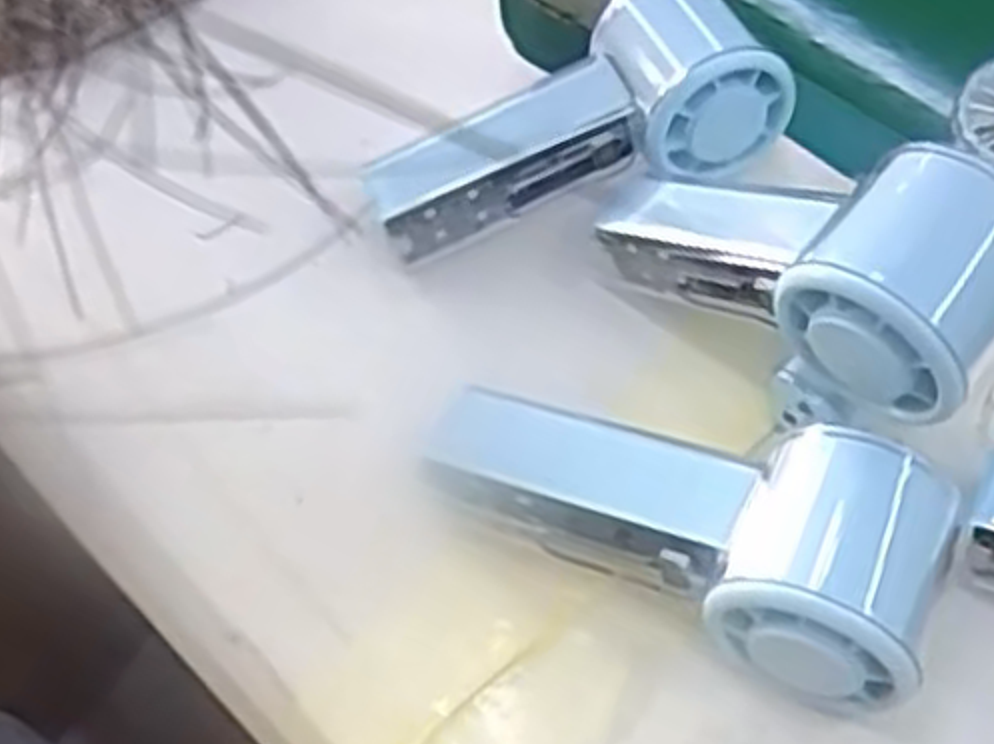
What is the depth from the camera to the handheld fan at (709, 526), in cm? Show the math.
Edges: (428, 450), (941, 585)
Actual size across the line of sight ≈ 15.0 cm
Size in pixels = √((941 - 428)² + (585 - 450)²) = 530 px
Focal length ≈ 1350 px
Depth = focal length · actual size / size in pixels = 1350 · 15.0 / 530 = 38.2 cm
